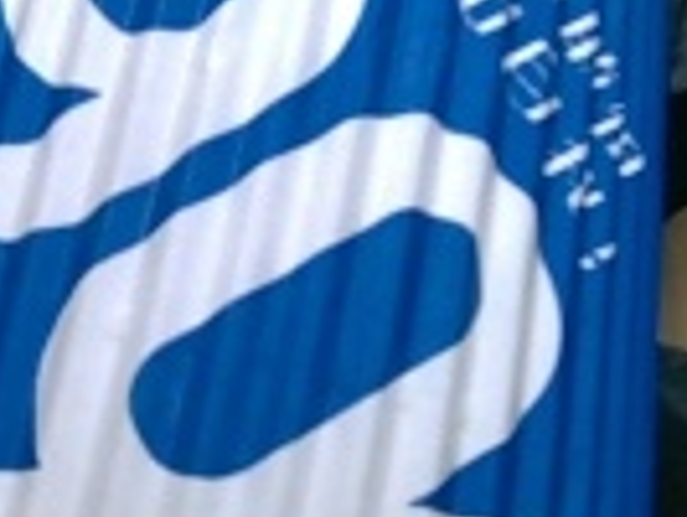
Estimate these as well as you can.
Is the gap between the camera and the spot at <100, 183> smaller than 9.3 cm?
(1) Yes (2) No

1

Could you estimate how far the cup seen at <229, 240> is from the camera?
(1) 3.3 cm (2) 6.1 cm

2

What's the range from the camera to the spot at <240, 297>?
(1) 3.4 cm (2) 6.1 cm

2

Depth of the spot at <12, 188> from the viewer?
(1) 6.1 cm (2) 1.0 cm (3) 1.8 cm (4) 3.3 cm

1

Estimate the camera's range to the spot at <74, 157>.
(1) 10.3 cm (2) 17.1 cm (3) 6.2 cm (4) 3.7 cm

3

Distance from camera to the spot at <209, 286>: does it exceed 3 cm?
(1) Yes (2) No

1

